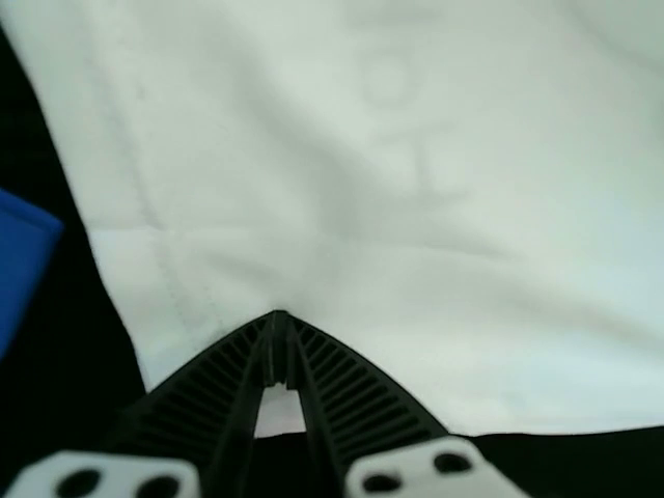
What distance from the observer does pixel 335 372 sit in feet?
0.35

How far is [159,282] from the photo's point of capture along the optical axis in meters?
0.14

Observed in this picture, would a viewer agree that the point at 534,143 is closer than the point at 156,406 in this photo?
No

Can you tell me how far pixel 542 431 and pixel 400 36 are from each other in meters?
0.14

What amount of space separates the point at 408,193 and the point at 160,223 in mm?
76

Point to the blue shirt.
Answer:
[16, 259]

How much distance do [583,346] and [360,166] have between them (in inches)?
3.80

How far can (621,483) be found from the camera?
16.6cm

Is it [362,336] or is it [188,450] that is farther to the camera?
[362,336]

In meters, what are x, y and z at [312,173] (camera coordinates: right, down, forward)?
(-0.002, -0.021, 0.143)

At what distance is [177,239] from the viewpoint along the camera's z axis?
14.3cm

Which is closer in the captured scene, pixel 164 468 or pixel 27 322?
pixel 164 468

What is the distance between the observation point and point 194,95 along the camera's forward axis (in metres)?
0.14

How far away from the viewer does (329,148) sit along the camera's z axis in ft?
0.46

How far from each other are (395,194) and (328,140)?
0.03m

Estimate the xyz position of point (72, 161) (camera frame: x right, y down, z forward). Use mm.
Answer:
(-70, -23, 133)

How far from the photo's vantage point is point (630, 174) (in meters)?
0.16

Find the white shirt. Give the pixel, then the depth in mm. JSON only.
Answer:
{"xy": [415, 157], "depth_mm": 146}

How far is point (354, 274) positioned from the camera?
155 mm
